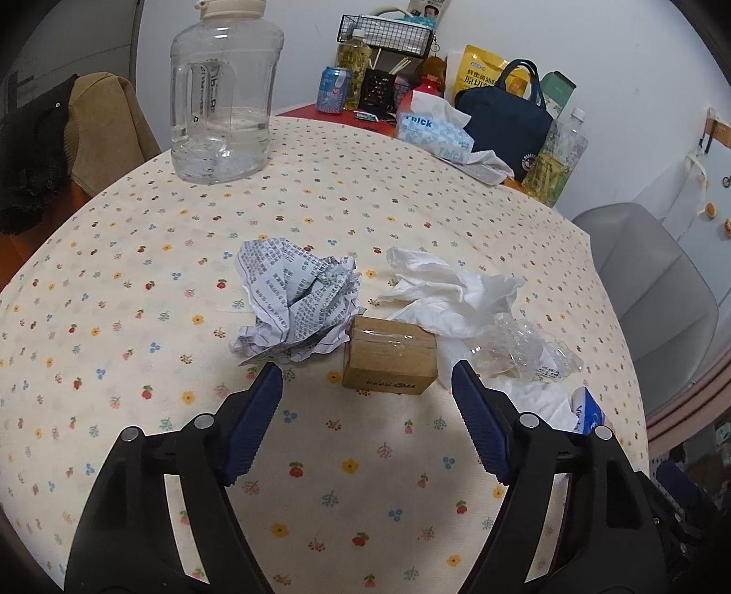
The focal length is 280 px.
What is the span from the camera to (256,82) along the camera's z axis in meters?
0.209

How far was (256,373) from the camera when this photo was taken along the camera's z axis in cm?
14.0

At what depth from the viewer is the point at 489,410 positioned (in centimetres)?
7.7

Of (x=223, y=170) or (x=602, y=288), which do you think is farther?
(x=602, y=288)

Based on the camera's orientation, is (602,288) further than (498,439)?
Yes

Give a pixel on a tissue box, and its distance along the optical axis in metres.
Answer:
(434, 133), 0.432 metres

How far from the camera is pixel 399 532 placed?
0.322ft

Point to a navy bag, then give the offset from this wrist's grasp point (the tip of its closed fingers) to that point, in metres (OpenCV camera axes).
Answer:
[507, 119], offset (0.305, -0.404, 0.331)

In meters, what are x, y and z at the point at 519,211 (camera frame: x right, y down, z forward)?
(0.255, -0.134, 0.403)

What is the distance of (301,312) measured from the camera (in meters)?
0.123

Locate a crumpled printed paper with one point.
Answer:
[297,306]

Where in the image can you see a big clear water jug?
[224, 105]

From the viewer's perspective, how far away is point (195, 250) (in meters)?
0.186

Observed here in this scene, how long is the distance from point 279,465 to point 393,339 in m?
0.087

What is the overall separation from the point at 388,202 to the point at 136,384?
0.915 feet

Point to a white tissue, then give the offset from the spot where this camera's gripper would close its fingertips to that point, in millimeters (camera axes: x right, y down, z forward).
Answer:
[452,293], offset (51, -34, 27)

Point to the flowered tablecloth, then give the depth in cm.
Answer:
(137,283), 15.2 cm

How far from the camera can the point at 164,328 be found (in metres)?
0.139

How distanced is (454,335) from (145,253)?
22.9cm

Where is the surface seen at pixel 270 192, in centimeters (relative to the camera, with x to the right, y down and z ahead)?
(-9.5, -10.0, 25.9)

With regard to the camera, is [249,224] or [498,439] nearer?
[498,439]

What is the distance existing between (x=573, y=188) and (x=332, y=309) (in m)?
1.101

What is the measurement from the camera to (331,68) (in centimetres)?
47.0
